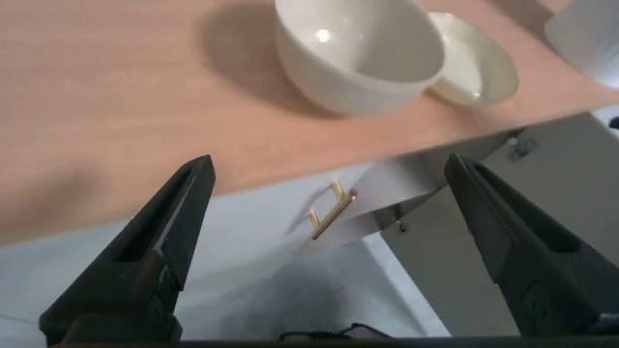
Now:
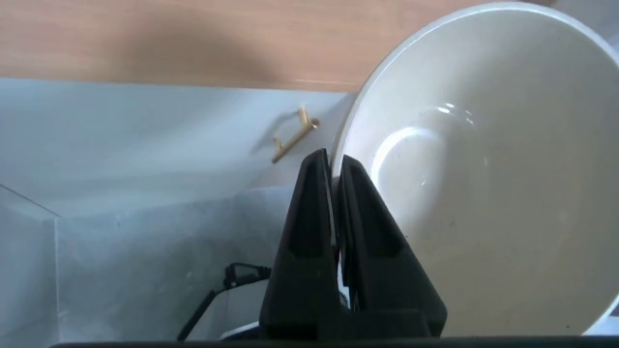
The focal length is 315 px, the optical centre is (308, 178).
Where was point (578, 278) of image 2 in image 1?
out of view
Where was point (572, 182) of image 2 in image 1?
out of view
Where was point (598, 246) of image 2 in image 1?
out of view
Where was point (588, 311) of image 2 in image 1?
out of view
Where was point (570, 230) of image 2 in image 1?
out of view
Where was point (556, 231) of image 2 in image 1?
out of view
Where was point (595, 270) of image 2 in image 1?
out of view
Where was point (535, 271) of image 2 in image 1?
out of view
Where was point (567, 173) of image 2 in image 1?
out of view
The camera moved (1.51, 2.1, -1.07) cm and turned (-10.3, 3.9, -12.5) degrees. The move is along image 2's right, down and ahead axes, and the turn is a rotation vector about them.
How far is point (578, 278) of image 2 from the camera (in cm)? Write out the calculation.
Match in image 1: out of view, so can't triangulate
Depth ≈ 16.3 cm
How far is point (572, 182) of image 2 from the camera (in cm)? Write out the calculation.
Match in image 1: out of view, so can't triangulate
Depth ≈ 17.7 cm
